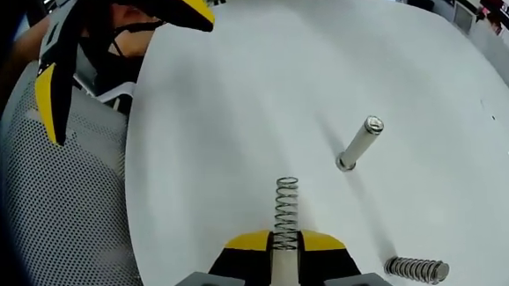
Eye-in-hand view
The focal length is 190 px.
What's the z-distance of the spring from the camera? In mm, please.
133 mm
Would you mind estimating how wide the spring is? In mm, please.
16 mm
What's the straight distance from the spring at (285, 200) over to the bare pin at (359, 143)? In mm, please.
65 mm
How far does the bare pin lie from the point of view of this shot? In mm, please.
109 mm
